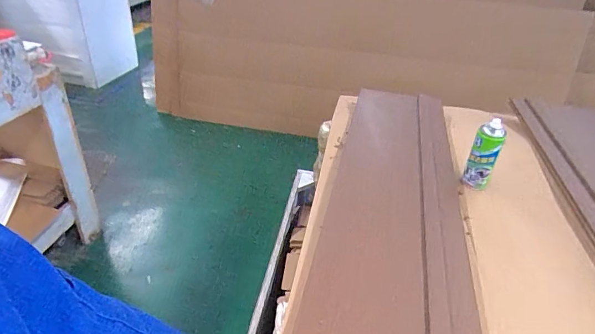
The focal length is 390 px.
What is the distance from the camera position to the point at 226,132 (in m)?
2.27

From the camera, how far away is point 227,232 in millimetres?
1949

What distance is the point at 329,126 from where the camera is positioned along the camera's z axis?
1205 mm

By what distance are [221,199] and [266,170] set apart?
0.939ft

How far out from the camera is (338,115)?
1.39m

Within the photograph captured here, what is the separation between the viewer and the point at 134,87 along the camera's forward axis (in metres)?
2.64

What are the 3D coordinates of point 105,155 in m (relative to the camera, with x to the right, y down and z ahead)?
(-1.055, -0.065, 2.168)

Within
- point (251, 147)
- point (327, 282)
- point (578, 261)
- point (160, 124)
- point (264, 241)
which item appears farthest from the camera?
point (160, 124)

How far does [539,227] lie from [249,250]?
1257mm

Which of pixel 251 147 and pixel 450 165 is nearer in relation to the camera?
pixel 450 165

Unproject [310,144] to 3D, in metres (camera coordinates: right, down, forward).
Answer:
(0.080, -0.138, 2.424)

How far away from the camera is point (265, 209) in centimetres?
197.2

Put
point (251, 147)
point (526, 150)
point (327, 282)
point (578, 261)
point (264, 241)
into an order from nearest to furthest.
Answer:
point (578, 261) < point (526, 150) < point (327, 282) < point (264, 241) < point (251, 147)

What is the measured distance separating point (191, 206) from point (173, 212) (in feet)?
0.30

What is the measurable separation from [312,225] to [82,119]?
161.6 centimetres

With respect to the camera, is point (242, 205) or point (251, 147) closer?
point (242, 205)

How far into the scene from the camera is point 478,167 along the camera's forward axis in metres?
1.00

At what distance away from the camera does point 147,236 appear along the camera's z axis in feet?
5.88

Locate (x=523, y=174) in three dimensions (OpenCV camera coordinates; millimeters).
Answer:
(603, 20, 1051)

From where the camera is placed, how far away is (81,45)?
249.9 centimetres

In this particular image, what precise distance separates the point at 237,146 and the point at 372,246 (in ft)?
4.00

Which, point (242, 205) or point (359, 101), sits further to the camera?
point (242, 205)

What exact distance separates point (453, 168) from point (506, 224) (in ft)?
0.63
